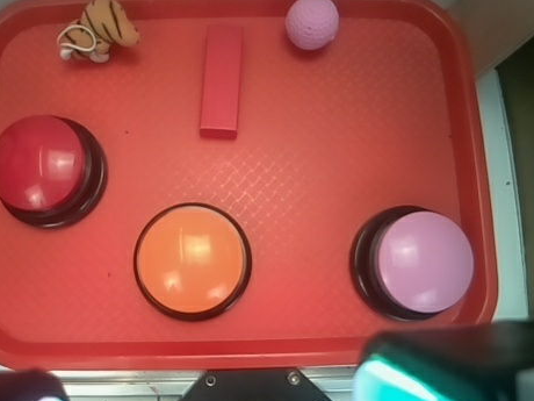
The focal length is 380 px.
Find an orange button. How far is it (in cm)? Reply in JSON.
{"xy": [193, 252], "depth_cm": 25.2}
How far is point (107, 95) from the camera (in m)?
0.299
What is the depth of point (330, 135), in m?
0.300
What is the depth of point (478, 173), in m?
0.288
